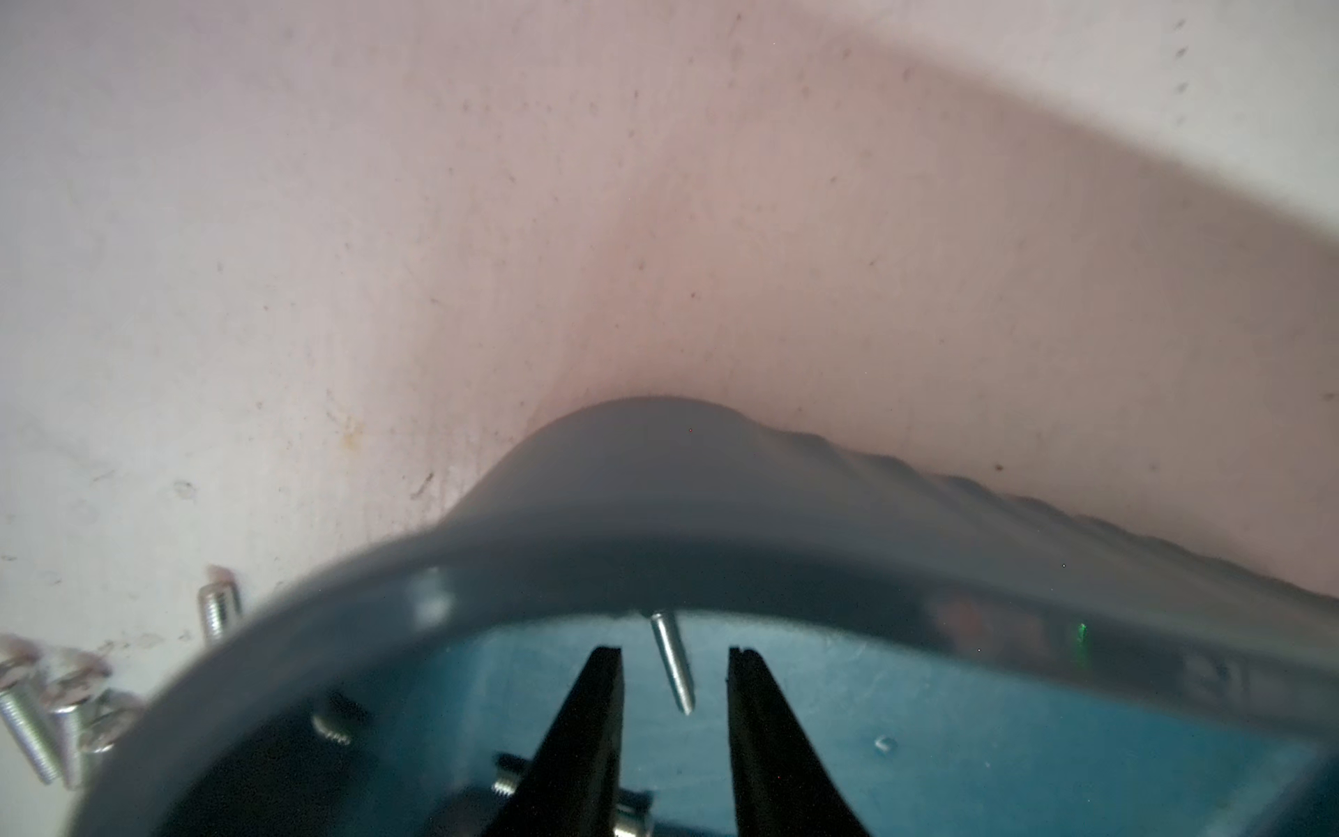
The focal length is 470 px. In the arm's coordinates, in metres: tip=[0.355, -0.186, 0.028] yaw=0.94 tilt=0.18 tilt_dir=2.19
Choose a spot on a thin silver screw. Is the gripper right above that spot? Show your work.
Thin silver screw: pixel (672, 664)
Going straight down, the gripper lands at: (667, 620)
Error right in the image ≈ 0.001 m
Error up in the image ≈ -0.012 m
Image right, in the arm's axes = (cos(yaw), sin(yaw)) = (cos(0.94), sin(0.94)) = (0.590, 0.808)
Image up, in the arm's axes = (-sin(yaw), cos(yaw)) = (-0.808, 0.590)
Move = error right * image right + error up * image up = 0.001 * (0.590, 0.808) + (-0.012) * (-0.808, 0.590) = (0.010, -0.006) m
Goal = tip + move = (0.355, -0.186) + (0.010, -0.006) = (0.365, -0.192) m
Distance to move = sqrt(0.010^2 + (-0.006)^2) = 0.012 m
Lined up (within 0.02 m)? 0.012 < 0.02, so yes
